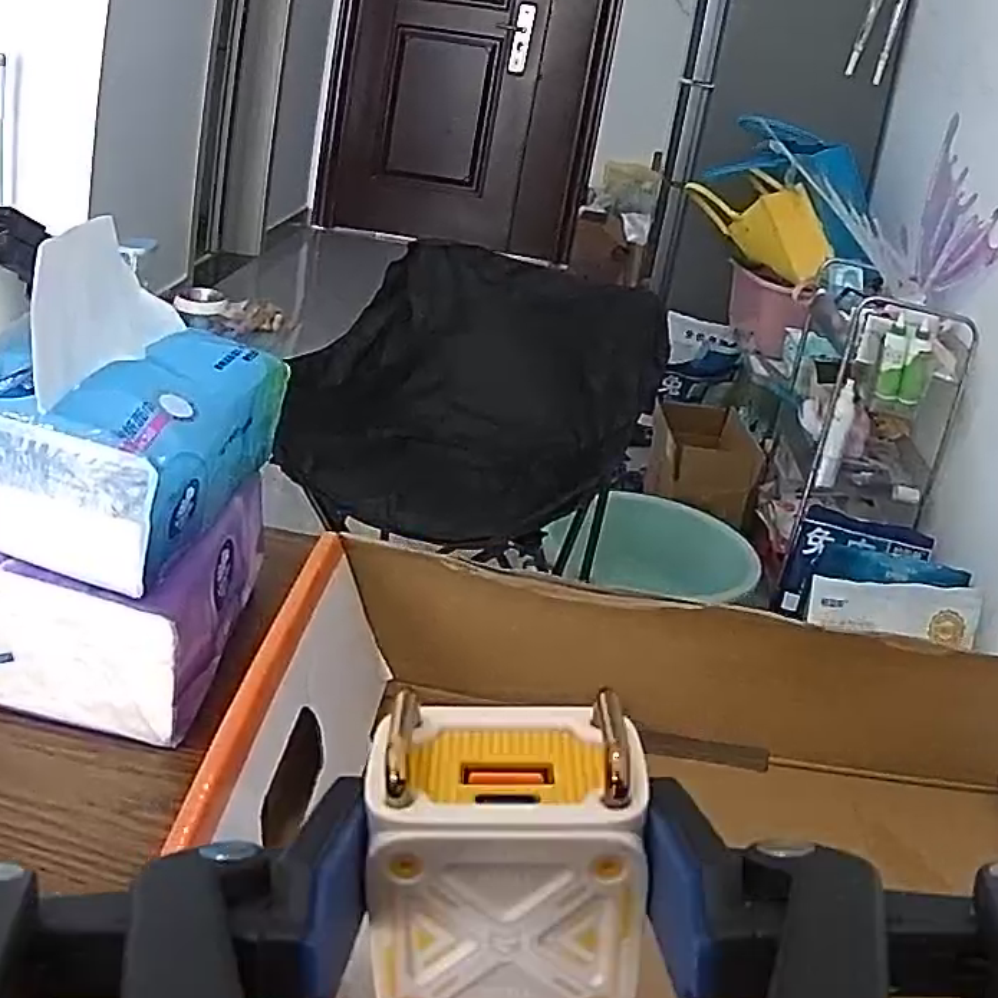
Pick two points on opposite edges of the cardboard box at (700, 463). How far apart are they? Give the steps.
Physical size ≈ 22.5 cm
Edge pixels: (651, 458), (760, 471)
Size in the image = √((760 − 651)² + (471 − 458)²) = 110 px
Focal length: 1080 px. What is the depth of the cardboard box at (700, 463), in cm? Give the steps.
Depth = focal length × physical size ÷ size in the image = 1080 × 22.5 ÷ 110 = 220.9 cm
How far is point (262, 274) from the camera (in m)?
3.557
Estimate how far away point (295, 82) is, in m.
3.784
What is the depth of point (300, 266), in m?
3.772
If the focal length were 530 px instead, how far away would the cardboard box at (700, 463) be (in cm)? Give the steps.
Depth = focal length × physical size ÷ size in the image = 530 × 22.5 ÷ 110 = 108.4 cm
